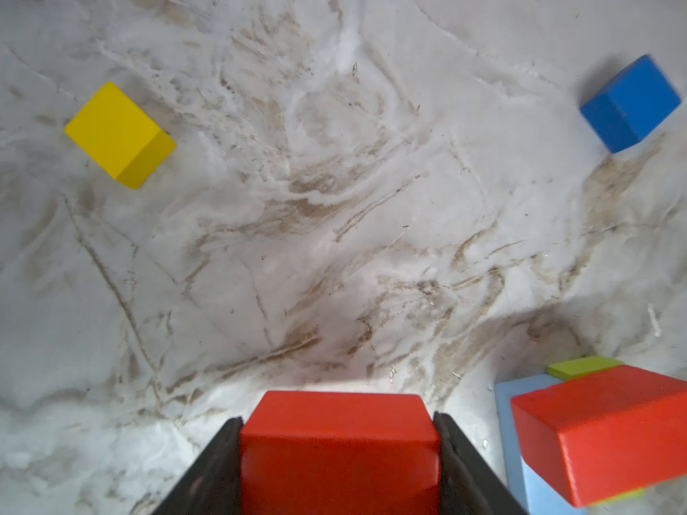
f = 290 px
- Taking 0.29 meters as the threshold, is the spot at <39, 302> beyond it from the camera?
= No.
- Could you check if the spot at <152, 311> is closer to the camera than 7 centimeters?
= No.
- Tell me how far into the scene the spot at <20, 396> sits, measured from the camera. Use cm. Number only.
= 13.6
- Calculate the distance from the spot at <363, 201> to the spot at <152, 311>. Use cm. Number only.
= 11.6
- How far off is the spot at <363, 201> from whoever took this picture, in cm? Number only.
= 15.0
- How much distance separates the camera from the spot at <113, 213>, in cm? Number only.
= 14.3
